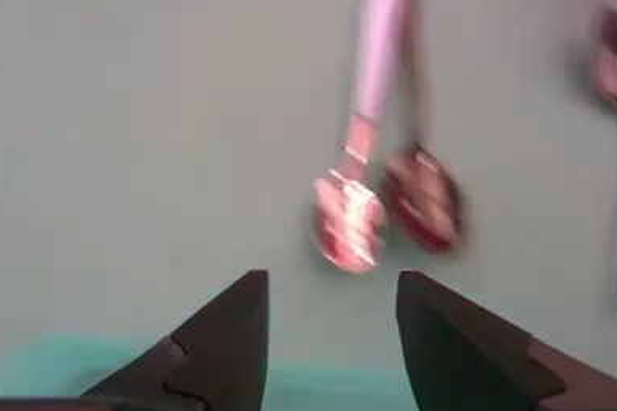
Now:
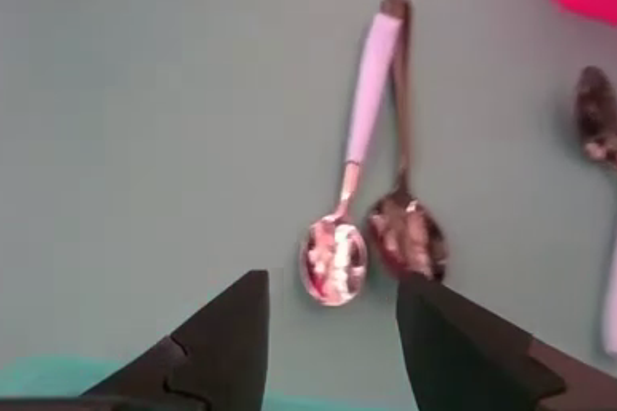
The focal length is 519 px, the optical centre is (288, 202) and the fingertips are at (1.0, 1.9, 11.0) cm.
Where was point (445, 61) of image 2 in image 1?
[455, 7]
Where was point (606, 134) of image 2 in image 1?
out of view
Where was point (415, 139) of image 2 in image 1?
[427, 90]
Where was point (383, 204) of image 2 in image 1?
[395, 160]
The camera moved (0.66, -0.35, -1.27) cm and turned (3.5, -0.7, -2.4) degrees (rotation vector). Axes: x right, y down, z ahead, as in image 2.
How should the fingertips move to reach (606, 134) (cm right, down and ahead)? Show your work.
Same point in image 1: out of view, so can't triangulate
Estimated depth: about 28.8 cm
Right of the camera: about 17.9 cm
Down from the camera: about -3.8 cm
From the fingertips = (right, down, depth) - fingertips = (17.9, -3.8, 28.8) - (1.0, 1.9, 11.0) = (16.9, -5.7, 17.8) cm
Is that point where the fingertips would close? no
